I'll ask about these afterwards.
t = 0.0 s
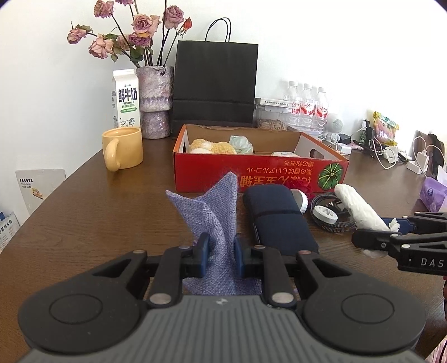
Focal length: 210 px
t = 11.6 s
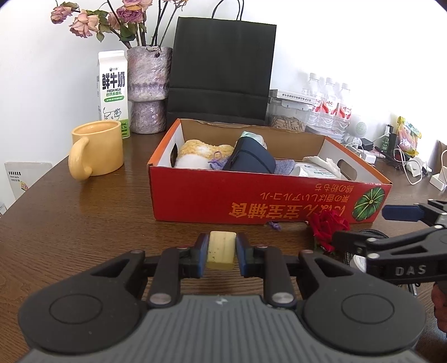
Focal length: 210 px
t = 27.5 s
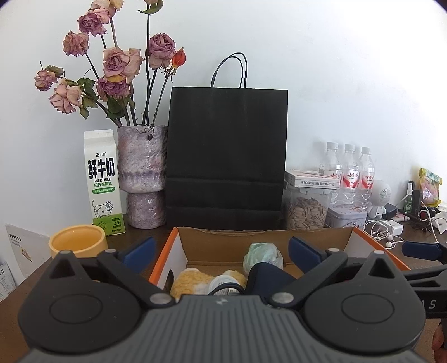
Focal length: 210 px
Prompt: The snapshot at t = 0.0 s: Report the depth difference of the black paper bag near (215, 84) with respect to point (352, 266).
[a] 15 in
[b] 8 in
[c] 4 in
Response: a

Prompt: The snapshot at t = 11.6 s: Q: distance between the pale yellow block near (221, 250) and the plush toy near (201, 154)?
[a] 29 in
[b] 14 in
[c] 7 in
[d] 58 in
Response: c

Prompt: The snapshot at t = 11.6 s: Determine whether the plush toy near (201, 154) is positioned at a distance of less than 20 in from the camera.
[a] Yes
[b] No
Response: a

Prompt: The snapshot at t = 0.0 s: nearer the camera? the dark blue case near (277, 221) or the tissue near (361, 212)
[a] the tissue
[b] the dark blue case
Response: a

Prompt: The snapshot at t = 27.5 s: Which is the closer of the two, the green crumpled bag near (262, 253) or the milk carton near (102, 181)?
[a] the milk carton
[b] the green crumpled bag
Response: b

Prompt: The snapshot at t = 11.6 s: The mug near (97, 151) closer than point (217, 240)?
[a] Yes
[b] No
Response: b

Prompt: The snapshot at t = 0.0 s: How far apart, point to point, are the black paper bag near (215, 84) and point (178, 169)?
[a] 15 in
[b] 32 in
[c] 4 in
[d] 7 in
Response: a

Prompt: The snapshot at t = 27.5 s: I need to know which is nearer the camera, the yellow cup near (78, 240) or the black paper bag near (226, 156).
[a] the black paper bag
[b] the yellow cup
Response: b

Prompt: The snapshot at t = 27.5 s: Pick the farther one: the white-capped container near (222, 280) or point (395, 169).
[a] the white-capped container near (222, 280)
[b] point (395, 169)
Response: b

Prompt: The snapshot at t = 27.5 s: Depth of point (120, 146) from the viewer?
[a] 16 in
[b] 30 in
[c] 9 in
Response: a

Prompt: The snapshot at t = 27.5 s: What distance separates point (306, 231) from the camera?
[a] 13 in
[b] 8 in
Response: a

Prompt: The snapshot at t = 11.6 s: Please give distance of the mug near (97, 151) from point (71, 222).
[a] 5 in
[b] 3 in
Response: a

